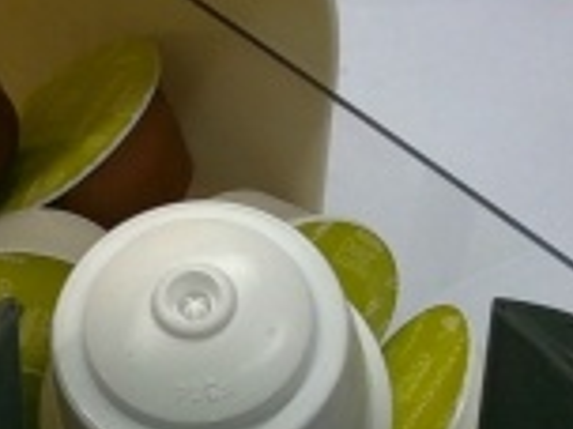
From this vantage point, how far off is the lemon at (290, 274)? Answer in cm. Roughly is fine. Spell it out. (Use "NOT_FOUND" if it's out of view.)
NOT_FOUND
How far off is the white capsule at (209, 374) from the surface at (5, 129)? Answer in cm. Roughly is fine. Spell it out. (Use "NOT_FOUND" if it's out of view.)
Ten centimetres.
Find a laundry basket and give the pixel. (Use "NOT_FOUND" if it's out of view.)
NOT_FOUND
